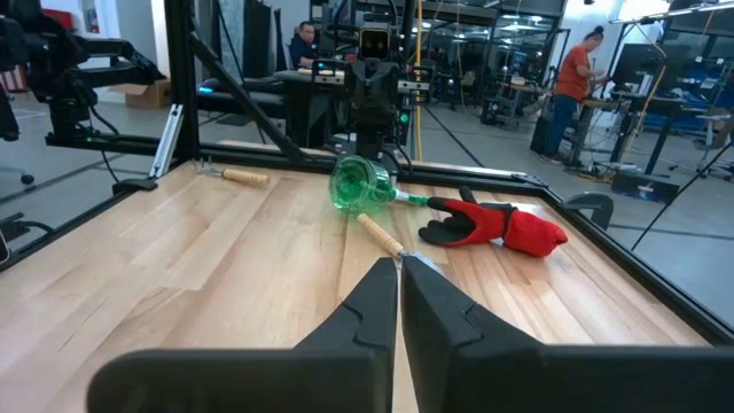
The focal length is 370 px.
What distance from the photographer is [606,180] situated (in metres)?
4.38

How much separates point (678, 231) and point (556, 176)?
1436 millimetres

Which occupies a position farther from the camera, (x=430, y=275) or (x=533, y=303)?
(x=533, y=303)

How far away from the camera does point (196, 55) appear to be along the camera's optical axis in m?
0.69

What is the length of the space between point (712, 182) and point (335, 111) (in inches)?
233.06

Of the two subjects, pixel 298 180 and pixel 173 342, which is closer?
pixel 173 342

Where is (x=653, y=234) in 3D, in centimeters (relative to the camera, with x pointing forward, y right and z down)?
(303.9, 239.3, 20.7)

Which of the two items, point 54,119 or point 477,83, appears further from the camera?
point 477,83

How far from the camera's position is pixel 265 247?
466 millimetres

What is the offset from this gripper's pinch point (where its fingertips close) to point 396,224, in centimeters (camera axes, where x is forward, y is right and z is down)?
(45.8, 3.8, 0.4)

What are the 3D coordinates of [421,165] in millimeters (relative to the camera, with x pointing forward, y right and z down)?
(840, 129, -99)

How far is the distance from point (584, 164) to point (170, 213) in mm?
5375

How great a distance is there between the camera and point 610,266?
0.52 m

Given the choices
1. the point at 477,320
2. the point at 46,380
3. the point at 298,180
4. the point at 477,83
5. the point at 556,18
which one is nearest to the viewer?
the point at 477,320

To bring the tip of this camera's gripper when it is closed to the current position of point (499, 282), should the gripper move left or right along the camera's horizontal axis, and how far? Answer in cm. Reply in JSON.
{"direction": "right", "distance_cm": 15.3}

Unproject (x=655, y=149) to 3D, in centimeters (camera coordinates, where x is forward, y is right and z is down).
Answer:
(436.4, 346.4, -71.3)

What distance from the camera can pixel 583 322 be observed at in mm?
391

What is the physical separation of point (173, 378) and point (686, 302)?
55.7 cm

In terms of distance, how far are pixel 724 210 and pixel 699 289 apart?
2331mm

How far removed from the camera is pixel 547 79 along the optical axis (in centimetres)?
526.4

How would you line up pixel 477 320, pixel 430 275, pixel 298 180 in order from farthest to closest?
pixel 298 180
pixel 430 275
pixel 477 320

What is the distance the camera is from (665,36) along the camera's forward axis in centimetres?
432.5

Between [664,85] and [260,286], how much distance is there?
544.0cm

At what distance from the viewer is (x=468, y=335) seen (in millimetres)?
62

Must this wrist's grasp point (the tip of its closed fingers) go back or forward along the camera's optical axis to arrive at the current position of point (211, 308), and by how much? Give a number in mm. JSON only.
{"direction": "forward", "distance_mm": 243}

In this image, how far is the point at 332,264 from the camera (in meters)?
0.44

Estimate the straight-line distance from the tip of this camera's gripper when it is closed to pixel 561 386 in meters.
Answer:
0.07
